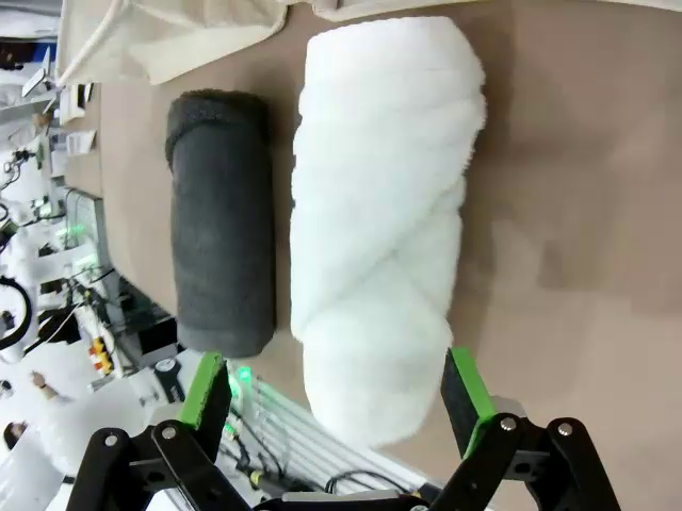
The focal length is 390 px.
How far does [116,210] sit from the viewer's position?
1.990ft

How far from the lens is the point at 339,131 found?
0.500 feet

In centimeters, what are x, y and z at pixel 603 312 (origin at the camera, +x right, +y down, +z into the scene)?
(13.0, 2.4, 16.1)

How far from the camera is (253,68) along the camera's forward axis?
29.1cm

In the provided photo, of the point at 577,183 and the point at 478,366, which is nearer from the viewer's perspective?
the point at 577,183

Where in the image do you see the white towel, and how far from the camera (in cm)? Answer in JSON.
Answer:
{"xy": [389, 213], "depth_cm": 15.9}

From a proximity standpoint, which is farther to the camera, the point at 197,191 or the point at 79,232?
the point at 79,232

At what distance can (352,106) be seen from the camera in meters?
0.147

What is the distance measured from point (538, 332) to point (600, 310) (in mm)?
37

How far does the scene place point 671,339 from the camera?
13.6 centimetres

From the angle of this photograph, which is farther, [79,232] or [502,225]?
[79,232]

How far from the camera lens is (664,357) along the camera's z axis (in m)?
0.140

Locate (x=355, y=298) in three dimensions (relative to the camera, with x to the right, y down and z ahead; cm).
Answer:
(0.6, 1.5, 16.9)

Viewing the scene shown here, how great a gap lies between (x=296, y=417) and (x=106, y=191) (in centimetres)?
55.6

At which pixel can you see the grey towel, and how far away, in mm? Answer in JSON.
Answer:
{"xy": [222, 224], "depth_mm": 266}

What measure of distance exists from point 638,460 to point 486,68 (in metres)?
0.235

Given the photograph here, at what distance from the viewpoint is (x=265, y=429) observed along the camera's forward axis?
2.310 ft

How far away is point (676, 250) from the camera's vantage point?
130 millimetres

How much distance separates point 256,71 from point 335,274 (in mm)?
217
